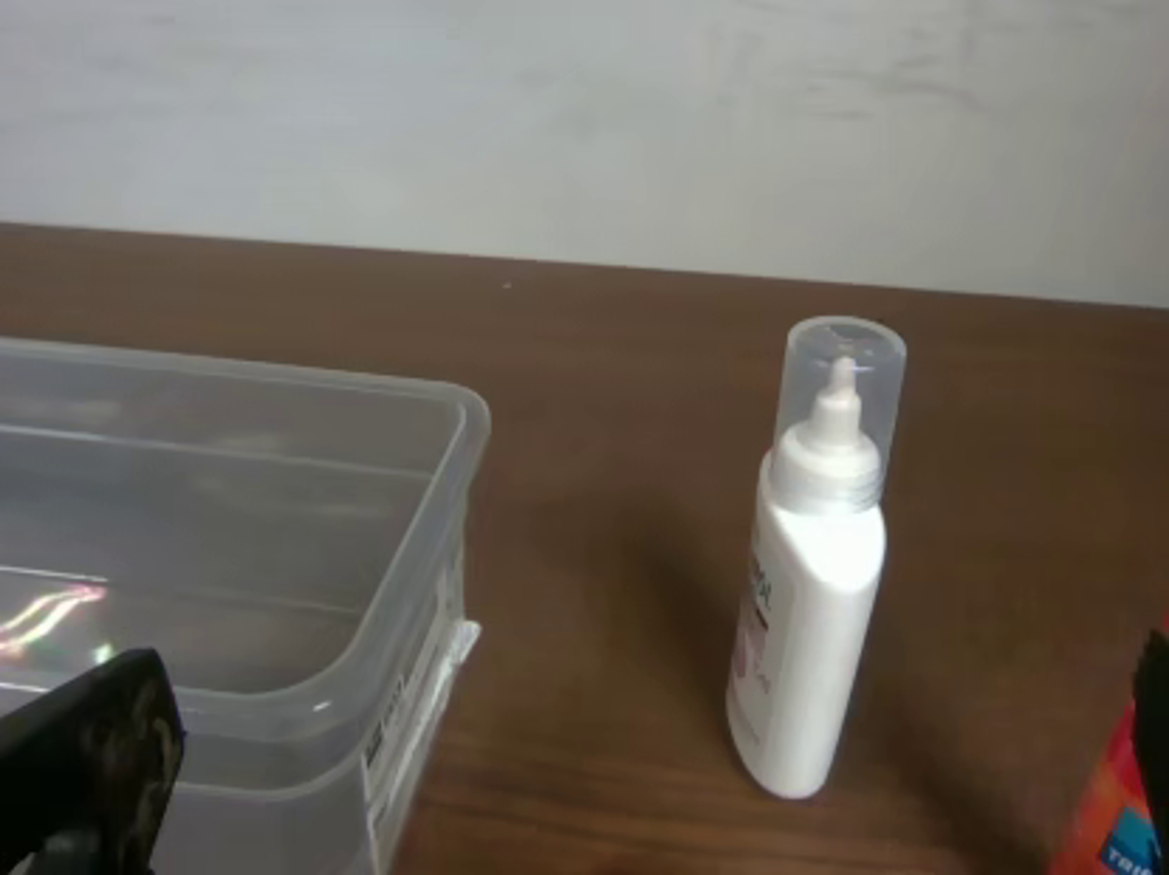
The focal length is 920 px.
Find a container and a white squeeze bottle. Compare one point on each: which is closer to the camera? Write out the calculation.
Container: at (91, 503), depth ≈ 32.4 cm
White squeeze bottle: at (817, 532), depth ≈ 23.6 cm
Compare the depths: 23.6 < 32.4
Answer: white squeeze bottle
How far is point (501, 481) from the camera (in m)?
0.413
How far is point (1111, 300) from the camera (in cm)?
61.7
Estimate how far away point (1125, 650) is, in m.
0.338
